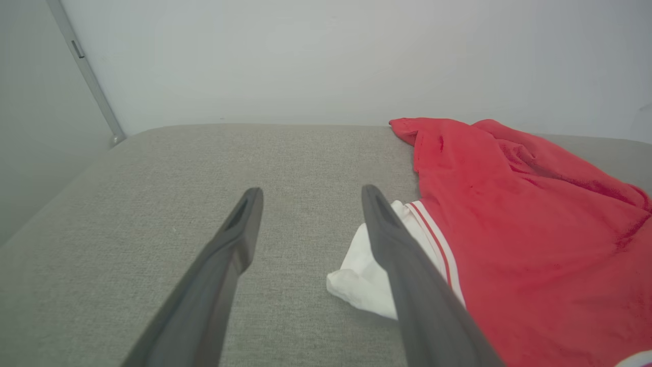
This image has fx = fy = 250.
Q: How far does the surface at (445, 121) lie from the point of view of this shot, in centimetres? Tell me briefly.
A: Measured from the camera, the surface at (445, 121) is 39.8 cm away.
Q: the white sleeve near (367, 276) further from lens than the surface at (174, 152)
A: nope
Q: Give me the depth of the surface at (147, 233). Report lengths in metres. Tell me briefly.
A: Relative to the camera, the surface at (147, 233) sits at a depth of 0.252 m.
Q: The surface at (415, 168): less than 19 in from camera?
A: yep
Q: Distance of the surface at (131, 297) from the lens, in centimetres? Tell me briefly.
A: Looking through the camera, the surface at (131, 297) is about 20.2 cm away.
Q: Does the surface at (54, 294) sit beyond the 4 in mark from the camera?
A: yep
